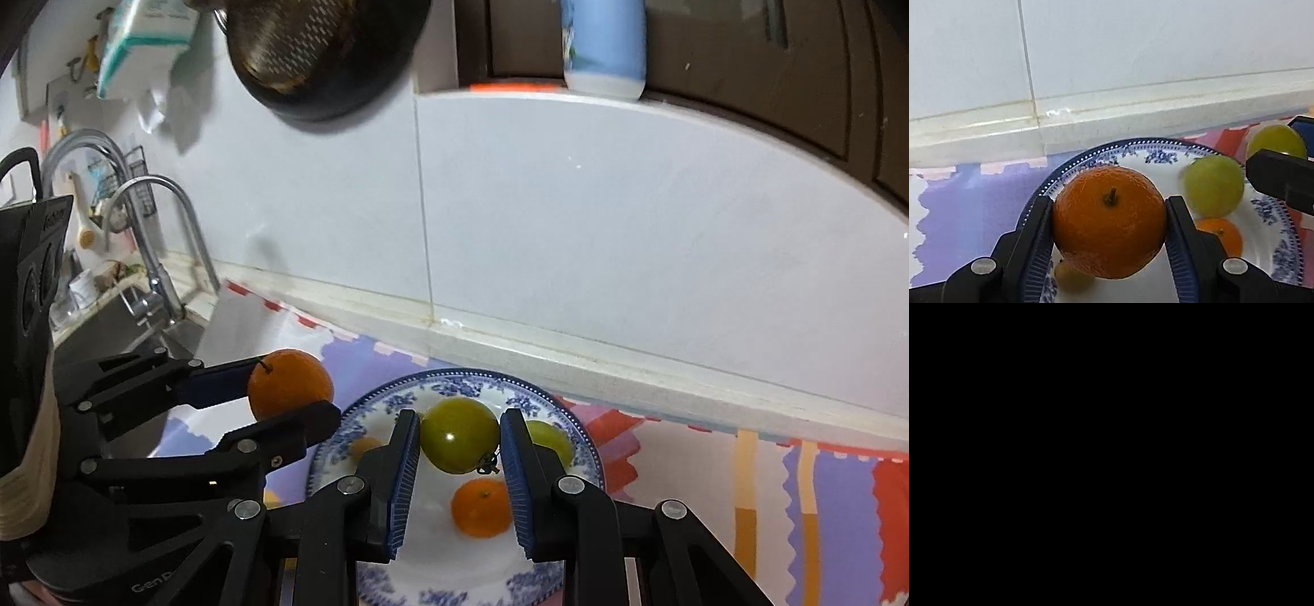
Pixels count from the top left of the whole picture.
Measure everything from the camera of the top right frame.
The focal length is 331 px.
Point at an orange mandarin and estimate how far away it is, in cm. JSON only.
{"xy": [1110, 239], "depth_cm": 9.0}
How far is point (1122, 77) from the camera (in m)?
0.286
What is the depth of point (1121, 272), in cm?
9.5
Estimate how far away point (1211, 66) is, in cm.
30.0
